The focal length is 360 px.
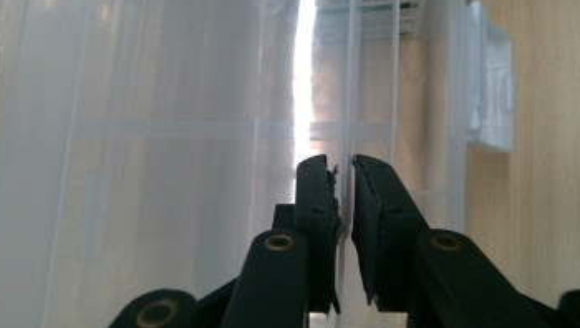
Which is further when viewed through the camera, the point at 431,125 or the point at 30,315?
the point at 30,315

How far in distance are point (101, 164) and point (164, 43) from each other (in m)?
0.120

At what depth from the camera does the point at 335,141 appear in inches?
10.52

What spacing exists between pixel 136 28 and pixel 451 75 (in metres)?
0.278

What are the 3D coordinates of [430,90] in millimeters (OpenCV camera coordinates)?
(103, -54, 259)

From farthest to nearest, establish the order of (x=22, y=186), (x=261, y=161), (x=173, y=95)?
(x=22, y=186), (x=173, y=95), (x=261, y=161)

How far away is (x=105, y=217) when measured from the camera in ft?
1.023

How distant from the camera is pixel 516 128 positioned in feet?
0.792

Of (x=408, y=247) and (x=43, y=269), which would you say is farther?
(x=43, y=269)

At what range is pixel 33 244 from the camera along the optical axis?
0.330 metres

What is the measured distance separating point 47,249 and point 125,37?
0.202 metres

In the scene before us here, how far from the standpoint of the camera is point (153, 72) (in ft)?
1.042

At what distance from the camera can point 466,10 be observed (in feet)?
0.543

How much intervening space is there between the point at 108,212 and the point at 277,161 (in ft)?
0.510

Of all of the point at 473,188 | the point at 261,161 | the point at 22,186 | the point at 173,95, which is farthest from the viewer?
the point at 22,186

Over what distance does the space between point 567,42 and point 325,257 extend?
26.3 cm

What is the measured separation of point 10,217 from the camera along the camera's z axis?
1.117ft

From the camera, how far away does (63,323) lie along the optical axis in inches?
12.15

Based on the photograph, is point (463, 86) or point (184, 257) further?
point (184, 257)

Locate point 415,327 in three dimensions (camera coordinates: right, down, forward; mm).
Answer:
(26, 34, 74)

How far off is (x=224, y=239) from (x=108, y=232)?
0.107 m

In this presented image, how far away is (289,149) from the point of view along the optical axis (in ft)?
0.904

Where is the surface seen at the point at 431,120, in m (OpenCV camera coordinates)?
(0.103, -0.032, 0.257)
